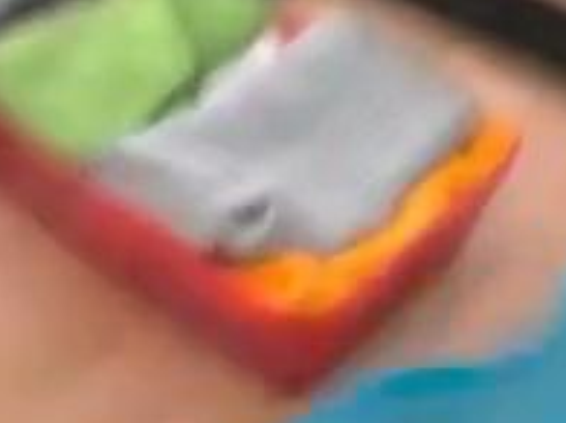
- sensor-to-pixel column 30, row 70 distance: 48.7 centimetres
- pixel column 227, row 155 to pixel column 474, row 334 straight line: 15.5 centimetres
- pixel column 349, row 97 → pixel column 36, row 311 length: 19.1 centimetres
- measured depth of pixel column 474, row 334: 48.0 centimetres
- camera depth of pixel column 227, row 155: 45.4 centimetres
